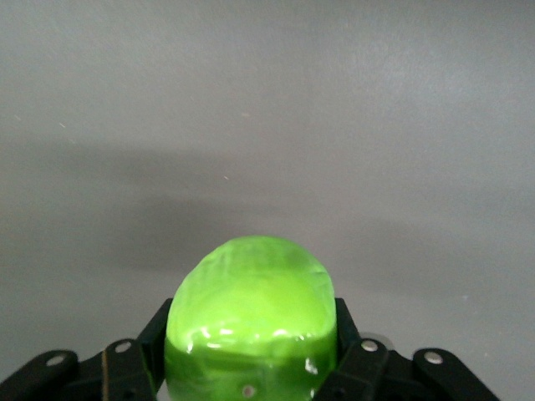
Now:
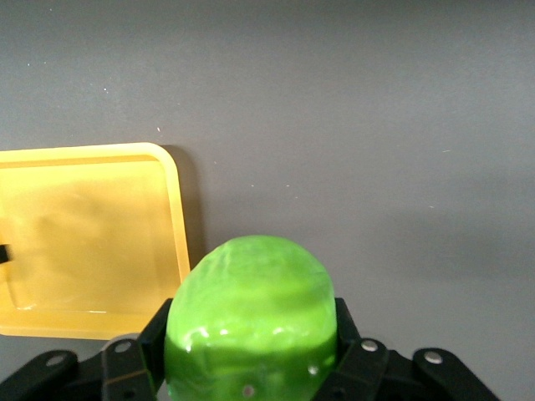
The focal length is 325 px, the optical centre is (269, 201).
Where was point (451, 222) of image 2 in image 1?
[248, 200]
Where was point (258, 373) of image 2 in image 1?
moved
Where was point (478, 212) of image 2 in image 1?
[277, 193]
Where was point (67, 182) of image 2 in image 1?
out of view
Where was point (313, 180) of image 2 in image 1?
[93, 125]
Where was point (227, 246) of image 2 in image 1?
moved
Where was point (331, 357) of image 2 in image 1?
moved
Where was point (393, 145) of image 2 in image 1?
[187, 98]
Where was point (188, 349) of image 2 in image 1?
moved
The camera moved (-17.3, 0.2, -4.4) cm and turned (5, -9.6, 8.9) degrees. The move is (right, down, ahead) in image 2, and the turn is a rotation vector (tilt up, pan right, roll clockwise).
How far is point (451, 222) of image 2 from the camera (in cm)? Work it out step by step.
Same point in image 1: (248, 200)
Lens distortion: small
Without the rotation = (248, 200) rotated by (-5, 9.6, -8.9) degrees = (305, 227)
Parallax in x = 305 − 451 = -146 px
Pixels from centre = 305 − 269 = 36 px
Depth = (focal length × move right − pixels from centre × move ahead) / parallax = (325 × (-17.3) − 36 × (-4.4)) / (-146) = (-5622.5 − (-158.4)) / (-146) = -5464.1 / (-146) = 37.4 cm
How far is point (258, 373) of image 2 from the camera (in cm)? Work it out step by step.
Same point in image 1: it moved, so can't triangulate
Depth ≈ 12.1 cm
